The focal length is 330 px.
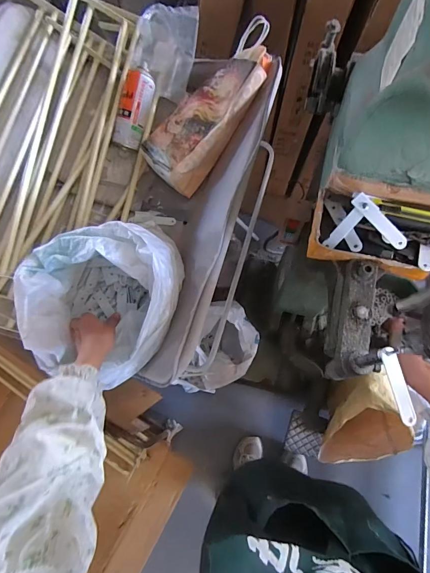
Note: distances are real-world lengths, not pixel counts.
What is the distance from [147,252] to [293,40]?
0.78m

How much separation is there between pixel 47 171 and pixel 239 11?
0.64m

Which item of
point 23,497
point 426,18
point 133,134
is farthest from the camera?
point 133,134

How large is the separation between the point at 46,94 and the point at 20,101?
0.06 metres

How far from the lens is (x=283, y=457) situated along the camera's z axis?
119.4cm

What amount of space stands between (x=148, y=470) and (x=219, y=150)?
41.07 inches

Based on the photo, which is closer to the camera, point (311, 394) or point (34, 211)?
point (34, 211)

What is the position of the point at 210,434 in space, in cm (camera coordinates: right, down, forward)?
(-1.8, 59.1, 128.5)

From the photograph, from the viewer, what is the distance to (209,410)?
4.318ft

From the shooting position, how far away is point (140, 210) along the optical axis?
0.79m

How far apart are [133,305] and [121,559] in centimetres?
94.1

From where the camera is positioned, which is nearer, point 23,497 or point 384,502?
point 23,497

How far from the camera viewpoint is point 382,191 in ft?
1.59

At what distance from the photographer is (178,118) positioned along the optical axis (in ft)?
2.48

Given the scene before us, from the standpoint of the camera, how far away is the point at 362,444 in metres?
1.02

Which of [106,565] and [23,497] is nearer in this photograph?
[23,497]

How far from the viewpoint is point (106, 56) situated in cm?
87.6

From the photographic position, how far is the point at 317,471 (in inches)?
48.16

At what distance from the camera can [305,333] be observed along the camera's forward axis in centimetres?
113.6

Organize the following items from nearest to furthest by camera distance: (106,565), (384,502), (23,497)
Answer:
1. (23,497)
2. (106,565)
3. (384,502)

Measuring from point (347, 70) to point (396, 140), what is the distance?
237mm

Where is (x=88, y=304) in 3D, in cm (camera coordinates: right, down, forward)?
(-26.3, 4.1, 70.3)

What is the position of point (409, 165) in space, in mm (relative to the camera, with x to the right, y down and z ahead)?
(257, -158, 444)
